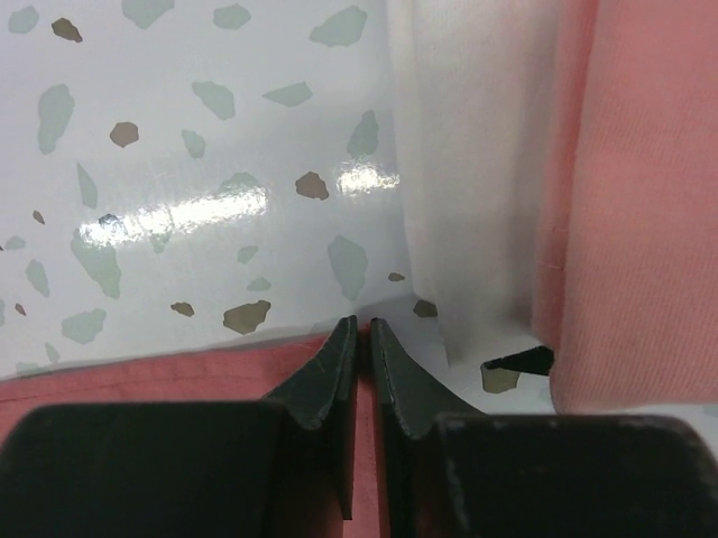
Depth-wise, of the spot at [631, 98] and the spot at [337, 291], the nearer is the spot at [631, 98].
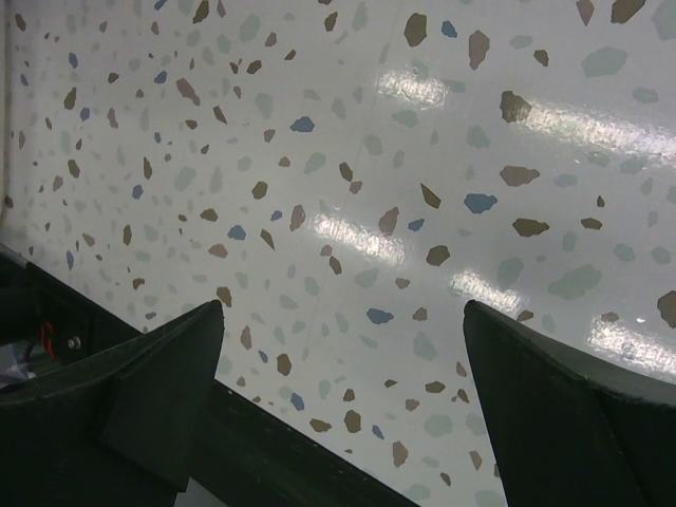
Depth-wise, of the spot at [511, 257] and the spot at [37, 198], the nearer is the spot at [511, 257].
